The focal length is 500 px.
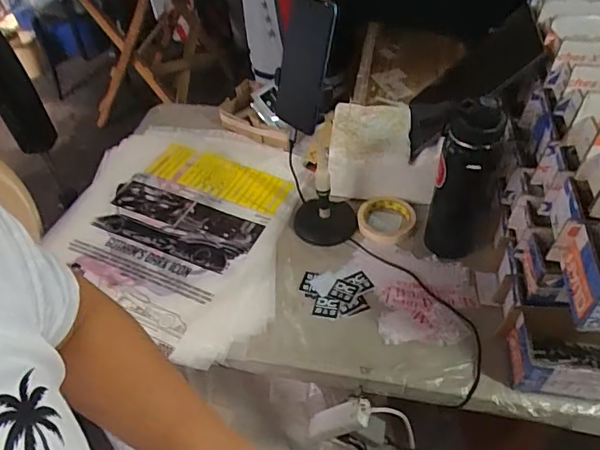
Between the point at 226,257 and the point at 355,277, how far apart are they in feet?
0.705

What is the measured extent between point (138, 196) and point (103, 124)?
197.7 centimetres

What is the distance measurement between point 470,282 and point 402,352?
191 mm

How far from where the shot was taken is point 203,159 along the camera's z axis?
101.3 cm

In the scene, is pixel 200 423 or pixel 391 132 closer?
pixel 200 423

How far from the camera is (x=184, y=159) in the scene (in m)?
1.036

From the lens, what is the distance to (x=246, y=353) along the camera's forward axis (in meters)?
0.703

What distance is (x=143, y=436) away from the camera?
400 mm

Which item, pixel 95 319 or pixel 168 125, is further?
pixel 168 125

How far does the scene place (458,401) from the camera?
2.185ft

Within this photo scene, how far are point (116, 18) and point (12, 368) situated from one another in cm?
228.7

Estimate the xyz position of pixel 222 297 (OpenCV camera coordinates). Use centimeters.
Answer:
(-12.0, 11.2, 76.8)

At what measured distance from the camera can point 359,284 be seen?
78.7 cm

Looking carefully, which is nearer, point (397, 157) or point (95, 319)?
point (95, 319)

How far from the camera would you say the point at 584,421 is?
642 mm

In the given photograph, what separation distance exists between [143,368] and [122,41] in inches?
80.86

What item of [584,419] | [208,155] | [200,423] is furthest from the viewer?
[208,155]

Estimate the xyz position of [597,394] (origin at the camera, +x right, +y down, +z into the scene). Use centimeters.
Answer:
(37.5, 21.5, 62.6)

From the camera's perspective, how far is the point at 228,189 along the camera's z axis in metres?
0.956

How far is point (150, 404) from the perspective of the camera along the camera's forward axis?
0.403 meters

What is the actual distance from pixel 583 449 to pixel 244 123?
1.227 m

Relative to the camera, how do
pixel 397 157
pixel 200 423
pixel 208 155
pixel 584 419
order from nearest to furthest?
pixel 200 423 → pixel 584 419 → pixel 397 157 → pixel 208 155

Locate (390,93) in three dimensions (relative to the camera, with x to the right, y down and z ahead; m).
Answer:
(0.217, -0.316, 1.191)
